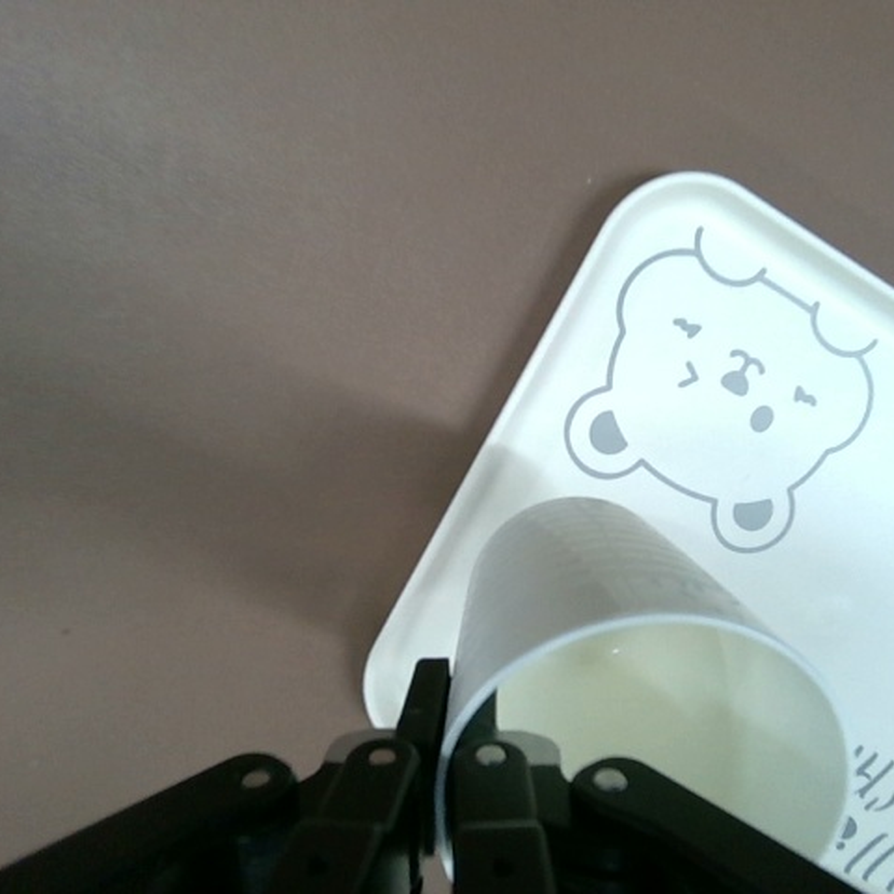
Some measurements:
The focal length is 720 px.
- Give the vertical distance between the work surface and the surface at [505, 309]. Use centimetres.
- 0.0 cm.
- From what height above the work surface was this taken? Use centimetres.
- 24.0 cm.
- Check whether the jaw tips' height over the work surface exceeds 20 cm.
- No.
